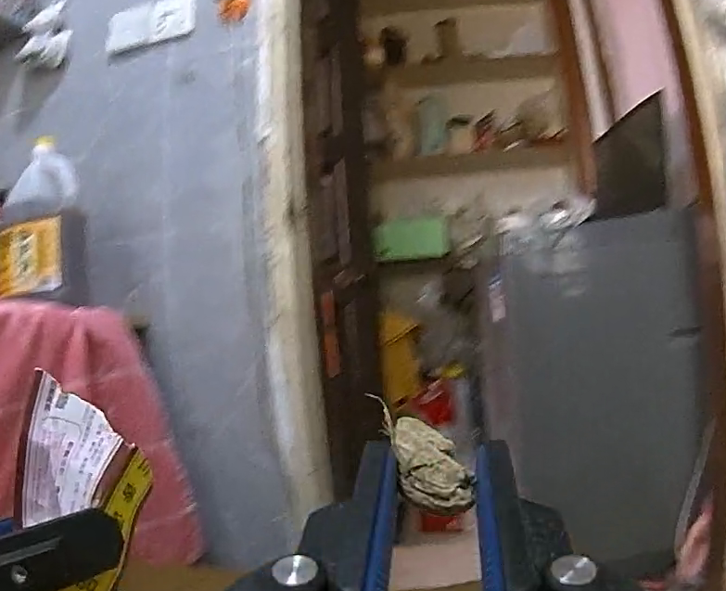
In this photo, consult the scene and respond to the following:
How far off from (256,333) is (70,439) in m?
0.665

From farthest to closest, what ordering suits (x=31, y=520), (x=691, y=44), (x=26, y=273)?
1. (x=691, y=44)
2. (x=26, y=273)
3. (x=31, y=520)

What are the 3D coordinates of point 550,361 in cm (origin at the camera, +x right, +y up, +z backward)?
(37.9, -13.3, -110.8)

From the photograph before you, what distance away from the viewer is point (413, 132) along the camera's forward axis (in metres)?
2.098

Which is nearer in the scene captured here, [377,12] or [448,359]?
[448,359]

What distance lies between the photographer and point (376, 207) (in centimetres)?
212.1

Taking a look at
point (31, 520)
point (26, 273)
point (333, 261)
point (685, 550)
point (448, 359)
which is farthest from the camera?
point (448, 359)

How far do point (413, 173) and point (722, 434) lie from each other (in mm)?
1532

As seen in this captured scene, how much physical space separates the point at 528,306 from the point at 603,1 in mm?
1269

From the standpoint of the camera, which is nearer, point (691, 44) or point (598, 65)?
point (691, 44)

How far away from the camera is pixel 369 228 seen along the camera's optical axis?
1727mm

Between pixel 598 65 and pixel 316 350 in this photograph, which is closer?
pixel 316 350

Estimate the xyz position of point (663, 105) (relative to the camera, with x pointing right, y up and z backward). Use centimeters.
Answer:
(66.5, 44.1, -110.7)

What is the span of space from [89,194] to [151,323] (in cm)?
25.3

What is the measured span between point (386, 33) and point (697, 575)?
211.3 cm

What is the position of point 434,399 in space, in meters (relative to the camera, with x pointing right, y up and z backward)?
(0.213, -0.313, -1.691)

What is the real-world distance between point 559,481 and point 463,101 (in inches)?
60.12

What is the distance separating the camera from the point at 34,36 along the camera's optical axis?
34.03 inches

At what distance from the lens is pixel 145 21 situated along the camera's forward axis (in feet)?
2.849

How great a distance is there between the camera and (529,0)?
2044 mm

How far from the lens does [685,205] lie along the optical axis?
1087 mm

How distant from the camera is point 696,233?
107.2 centimetres

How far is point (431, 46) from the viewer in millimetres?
2109
